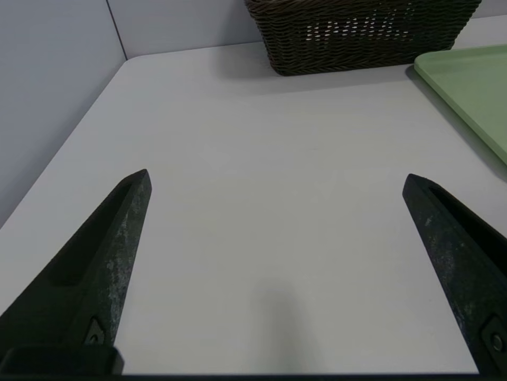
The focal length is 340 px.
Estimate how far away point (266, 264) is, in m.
0.23
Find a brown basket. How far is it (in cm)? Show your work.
Location: (361, 48)
Edges: (262, 38), (456, 38)
Size in the image = 456 − 262 = 194 px
Real size ≈ 24.3 cm
Depth = focal length × real size / size in the image = 340 × 24.3 / 194 = 42.6 cm
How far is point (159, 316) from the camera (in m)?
0.21
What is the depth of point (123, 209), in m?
0.10
